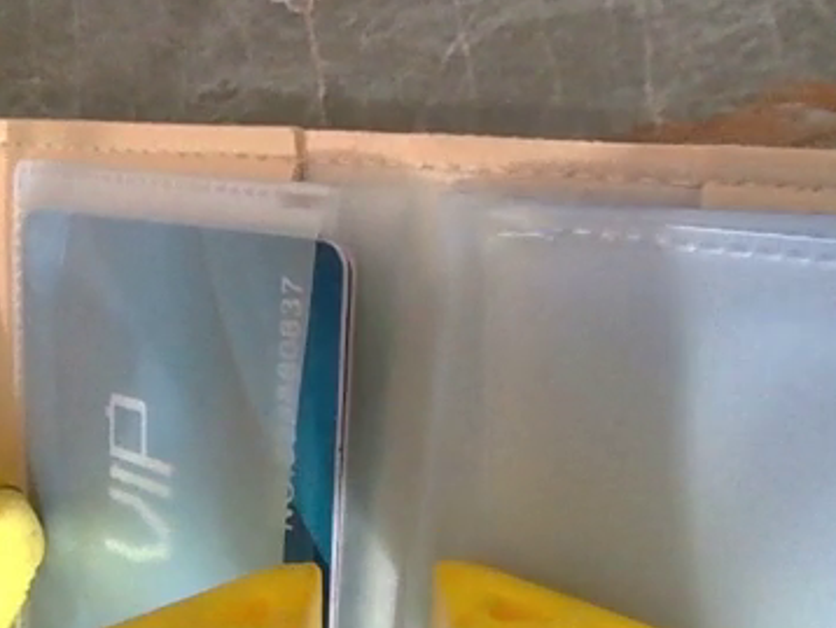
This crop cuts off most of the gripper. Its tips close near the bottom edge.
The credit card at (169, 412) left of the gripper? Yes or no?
yes
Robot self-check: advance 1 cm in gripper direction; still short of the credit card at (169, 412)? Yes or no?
yes
